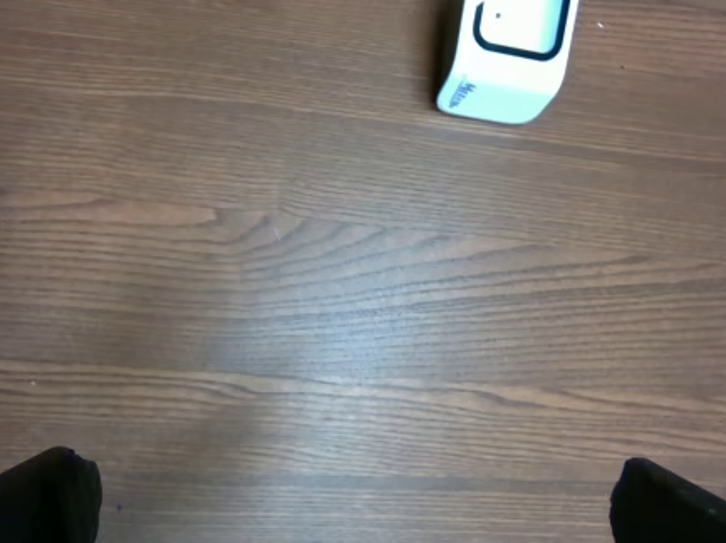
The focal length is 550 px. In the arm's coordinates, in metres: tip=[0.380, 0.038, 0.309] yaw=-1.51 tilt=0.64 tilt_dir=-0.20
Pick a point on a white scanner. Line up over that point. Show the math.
White scanner: at (508, 39)
Going straight down, the gripper lands at: (262, 403)
Offset right in the picture ≈ 0.169 m
Offset up in the picture ≈ 0.271 m
Picture right, in the arm's axes = (cos(yaw), sin(yaw)) = (cos(-1.51), sin(-1.51)) = (0.061, -0.998)
Picture up, in the arm's axes = (-sin(yaw), cos(yaw)) = (0.998, 0.061)
Move = offset right * picture right + offset up * picture up = 0.169 * (0.061, -0.998) + 0.271 * (0.998, 0.061) = (0.281, -0.152) m
New position = tip + move = (0.380, 0.038) + (0.281, -0.152) = (0.661, -0.114) m
Distance to move = sqrt(0.281^2 + (-0.152)^2) = 0.319 m
Lined up before moving (within 0.02 m)? 0.319 >= 0.02, so no
